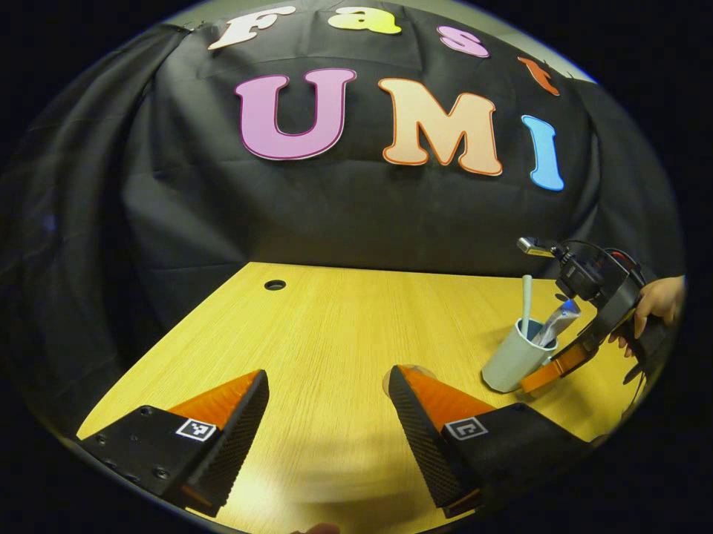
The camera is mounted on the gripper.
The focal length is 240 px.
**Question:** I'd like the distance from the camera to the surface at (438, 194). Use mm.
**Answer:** Approx. 562 mm.

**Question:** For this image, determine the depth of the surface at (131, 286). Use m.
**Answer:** Approx. 0.475 m.

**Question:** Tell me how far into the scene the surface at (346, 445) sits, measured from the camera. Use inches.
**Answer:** Approx. 7.6 in.

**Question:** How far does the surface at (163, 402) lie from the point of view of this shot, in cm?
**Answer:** Approx. 18.3 cm.

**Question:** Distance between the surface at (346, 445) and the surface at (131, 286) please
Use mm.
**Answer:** Approx. 751 mm.

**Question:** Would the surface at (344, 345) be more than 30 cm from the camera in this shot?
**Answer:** Yes.

